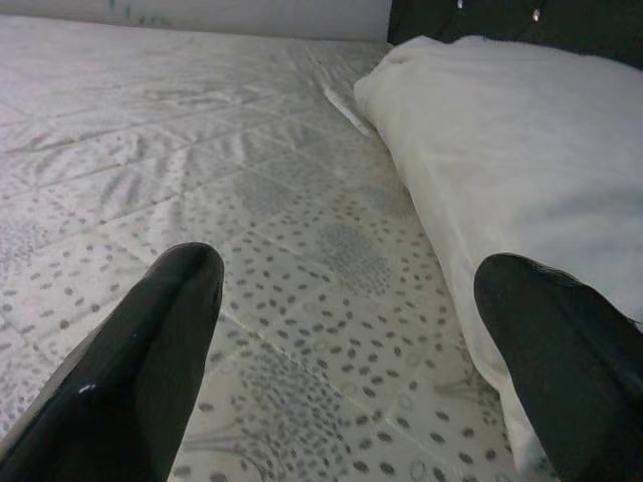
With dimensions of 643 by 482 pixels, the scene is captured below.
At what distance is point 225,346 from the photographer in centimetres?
28.0

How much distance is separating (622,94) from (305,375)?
1.127 ft

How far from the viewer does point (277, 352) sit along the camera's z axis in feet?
0.921

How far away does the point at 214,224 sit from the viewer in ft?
1.316

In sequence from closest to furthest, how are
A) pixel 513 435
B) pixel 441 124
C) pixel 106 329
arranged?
pixel 106 329
pixel 513 435
pixel 441 124

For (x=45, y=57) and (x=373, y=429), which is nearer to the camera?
(x=373, y=429)

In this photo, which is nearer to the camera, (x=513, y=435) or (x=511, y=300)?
(x=511, y=300)

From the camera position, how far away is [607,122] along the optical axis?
299mm

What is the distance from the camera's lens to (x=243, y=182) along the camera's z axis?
48.1 cm

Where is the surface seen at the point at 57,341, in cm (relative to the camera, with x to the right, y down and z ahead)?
(-17.7, 6.7, 27.0)

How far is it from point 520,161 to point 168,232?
0.304m

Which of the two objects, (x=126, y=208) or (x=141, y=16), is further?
(x=141, y=16)

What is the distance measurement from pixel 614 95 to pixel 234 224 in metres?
0.351

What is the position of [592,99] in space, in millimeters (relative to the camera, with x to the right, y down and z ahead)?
(215, -114, 330)

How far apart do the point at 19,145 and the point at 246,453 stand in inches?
19.24

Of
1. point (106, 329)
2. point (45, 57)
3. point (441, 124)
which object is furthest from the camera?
point (45, 57)

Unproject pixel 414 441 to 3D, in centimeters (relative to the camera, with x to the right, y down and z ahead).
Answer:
(5.2, 11.8, 24.0)

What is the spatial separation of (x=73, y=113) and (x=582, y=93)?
2.100ft

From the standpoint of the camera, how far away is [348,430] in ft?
0.792

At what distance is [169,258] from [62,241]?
33.1cm

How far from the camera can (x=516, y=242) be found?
0.242 meters

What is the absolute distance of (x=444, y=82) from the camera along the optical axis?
43.6cm

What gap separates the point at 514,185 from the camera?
0.273 metres
